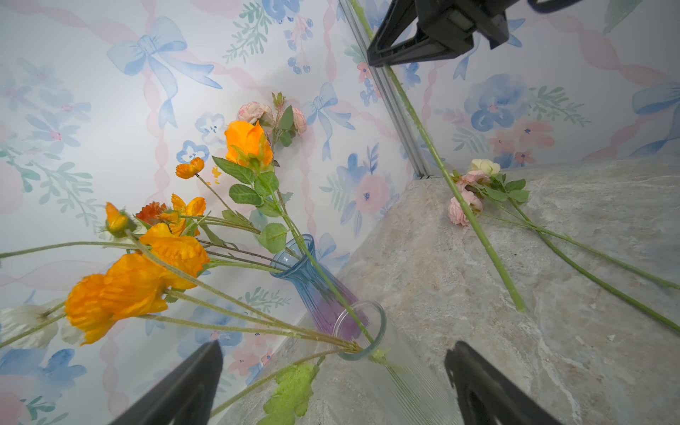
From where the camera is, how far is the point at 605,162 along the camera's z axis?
48.2 centimetres

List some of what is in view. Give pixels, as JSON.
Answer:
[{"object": "clear vase", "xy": [362, 331]}]

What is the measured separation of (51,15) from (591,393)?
0.94 metres

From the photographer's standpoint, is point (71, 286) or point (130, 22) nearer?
point (71, 286)

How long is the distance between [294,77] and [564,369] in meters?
0.74

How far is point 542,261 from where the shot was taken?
0.41 metres

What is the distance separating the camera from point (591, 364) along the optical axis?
28.7 centimetres

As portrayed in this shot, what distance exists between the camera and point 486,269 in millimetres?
454

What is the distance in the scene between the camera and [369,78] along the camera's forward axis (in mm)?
772

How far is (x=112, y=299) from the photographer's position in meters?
0.16

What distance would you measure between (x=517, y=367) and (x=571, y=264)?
0.18m

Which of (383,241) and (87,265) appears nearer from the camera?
(87,265)

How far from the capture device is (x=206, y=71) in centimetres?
52.9

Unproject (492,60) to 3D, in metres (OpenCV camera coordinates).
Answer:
(0.376, -0.351, 0.566)

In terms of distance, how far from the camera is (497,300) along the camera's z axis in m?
0.40

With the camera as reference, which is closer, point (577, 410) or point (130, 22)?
point (577, 410)

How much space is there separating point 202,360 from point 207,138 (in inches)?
21.92

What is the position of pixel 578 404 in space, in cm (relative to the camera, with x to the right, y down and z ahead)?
(27.8, 19.8, 27.0)
